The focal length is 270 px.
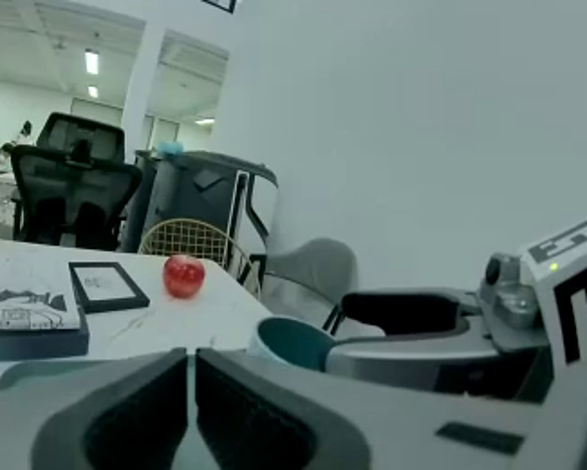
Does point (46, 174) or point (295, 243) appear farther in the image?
point (295, 243)

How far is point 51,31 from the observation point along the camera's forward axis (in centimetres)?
201.5

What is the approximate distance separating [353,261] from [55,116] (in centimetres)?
138.7

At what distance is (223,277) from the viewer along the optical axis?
62.2cm

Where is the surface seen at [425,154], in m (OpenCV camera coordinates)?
(0.587, -0.332, 1.206)

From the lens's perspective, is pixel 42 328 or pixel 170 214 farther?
pixel 170 214

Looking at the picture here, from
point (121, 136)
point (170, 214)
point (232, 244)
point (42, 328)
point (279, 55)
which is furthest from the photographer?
point (279, 55)

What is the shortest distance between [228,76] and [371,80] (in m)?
1.750

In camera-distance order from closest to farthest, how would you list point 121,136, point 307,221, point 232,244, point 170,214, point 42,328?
point 42,328
point 121,136
point 170,214
point 232,244
point 307,221

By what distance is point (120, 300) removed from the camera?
0.350 metres

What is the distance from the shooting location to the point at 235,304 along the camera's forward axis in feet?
1.698

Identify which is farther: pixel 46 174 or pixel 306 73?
pixel 306 73

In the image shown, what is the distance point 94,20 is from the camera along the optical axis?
1950 millimetres

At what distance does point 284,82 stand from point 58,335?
2105mm

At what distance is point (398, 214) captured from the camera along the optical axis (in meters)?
1.279

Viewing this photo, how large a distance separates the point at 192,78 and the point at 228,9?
1388 millimetres

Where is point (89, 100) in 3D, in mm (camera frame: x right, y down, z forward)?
(-3701, -2634, 3817)

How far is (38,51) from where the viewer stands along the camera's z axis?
2432 mm

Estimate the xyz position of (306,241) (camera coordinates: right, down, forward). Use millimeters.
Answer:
(73, 36, 1621)

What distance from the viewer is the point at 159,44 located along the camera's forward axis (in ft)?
6.835

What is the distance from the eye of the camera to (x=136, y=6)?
1.827m

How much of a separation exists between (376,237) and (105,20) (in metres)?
3.352

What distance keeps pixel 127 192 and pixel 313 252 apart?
94.2 cm
